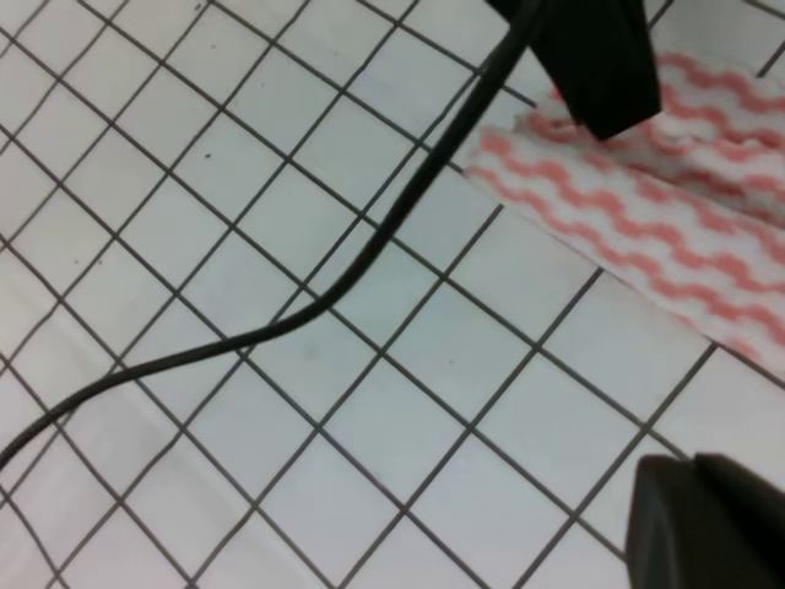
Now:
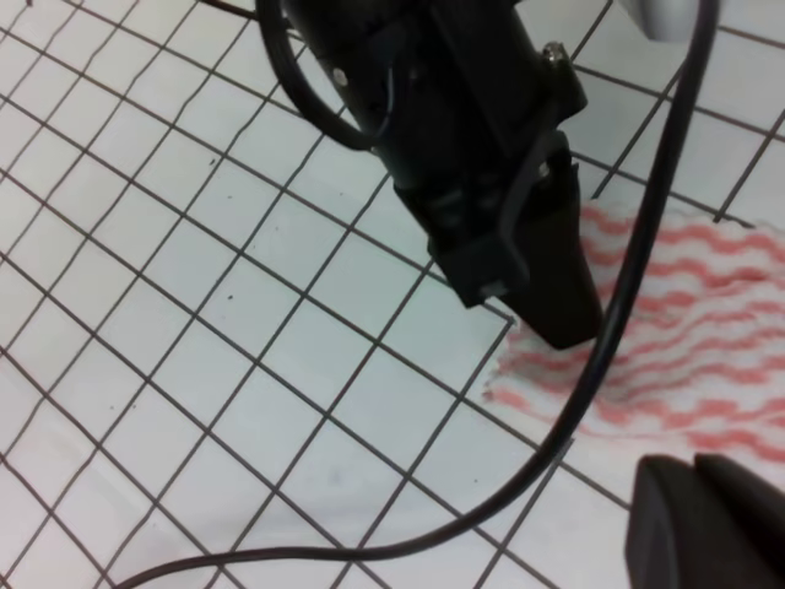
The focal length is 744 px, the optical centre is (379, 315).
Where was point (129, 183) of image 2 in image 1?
[106, 24]
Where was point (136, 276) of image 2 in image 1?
[108, 126]
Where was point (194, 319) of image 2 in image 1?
[168, 176]
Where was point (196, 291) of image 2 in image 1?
[172, 146]
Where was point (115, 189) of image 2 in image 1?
[91, 30]
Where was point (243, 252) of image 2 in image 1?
[225, 108]
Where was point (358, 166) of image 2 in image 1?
[357, 23]
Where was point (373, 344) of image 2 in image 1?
[357, 216]
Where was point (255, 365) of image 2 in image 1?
[231, 229]
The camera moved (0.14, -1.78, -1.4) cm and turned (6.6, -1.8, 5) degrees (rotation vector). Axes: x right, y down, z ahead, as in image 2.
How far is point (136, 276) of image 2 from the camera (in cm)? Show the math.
Match in image 1: (108, 126)
Lens distortion: small
With the camera's turn undone = (108, 126) rotated by (-6.6, 1.8, -5) degrees = (128, 239)
Disparity in y = 239 − 276 = -37 px
Pixels from centre = 239 − 315 = -76 px
Depth = (focal length × move down − pixels from centre × move ahead) ÷ disparity = (744 × (-1.78) − (-76) × (-1.4)) ÷ (-37) = (-1324.32 − 106.4) ÷ (-37) = -1430.72 ÷ (-37) = 38.7 cm
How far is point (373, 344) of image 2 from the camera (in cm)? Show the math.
Match in image 1: (357, 216)
Lens distortion: small
With the camera's turn undone = (357, 216) rotated by (-6.6, 1.8, -5) degrees = (376, 303)
Disparity in y = 303 − 344 = -41 px
Pixels from centre = 303 − 315 = -12 px
Depth = (focal length × move down − pixels from centre × move ahead) ÷ disparity = (744 × (-1.78) − (-12) × (-1.4)) ÷ (-41) = (-1324.32 − 16.8) ÷ (-41) = -1341.12 ÷ (-41) = 32.7 cm
